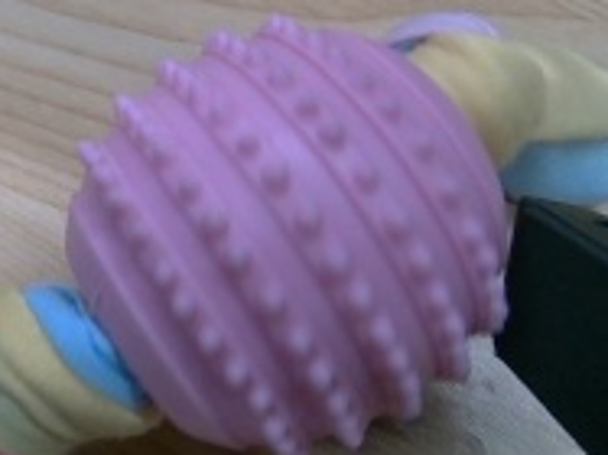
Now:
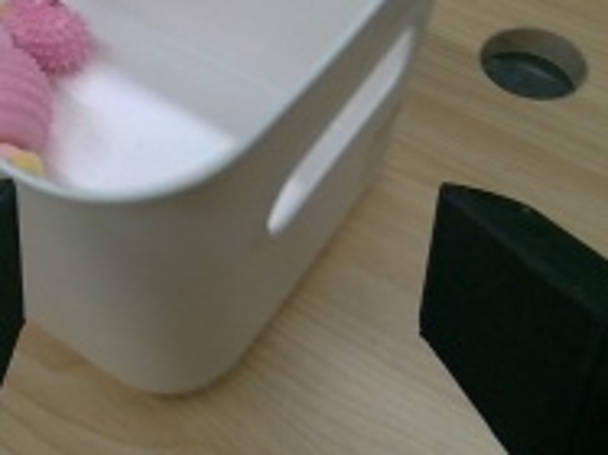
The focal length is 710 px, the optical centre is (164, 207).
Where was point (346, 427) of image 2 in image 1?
out of view
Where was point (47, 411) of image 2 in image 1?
out of view
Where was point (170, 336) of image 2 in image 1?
out of view
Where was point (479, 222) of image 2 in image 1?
on the gripper
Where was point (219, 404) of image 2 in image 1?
out of view
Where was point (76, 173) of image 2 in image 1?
out of view
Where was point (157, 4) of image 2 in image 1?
out of view
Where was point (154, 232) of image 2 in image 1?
out of view
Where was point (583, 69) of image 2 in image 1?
out of view
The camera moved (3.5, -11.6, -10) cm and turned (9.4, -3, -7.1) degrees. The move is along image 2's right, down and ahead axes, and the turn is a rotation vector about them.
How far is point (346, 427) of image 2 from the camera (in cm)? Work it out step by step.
In image 1: out of view, so can't triangulate
Depth ≈ 25.8 cm
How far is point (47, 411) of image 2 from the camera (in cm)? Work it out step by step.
In image 1: out of view, so can't triangulate
Depth ≈ 27.3 cm
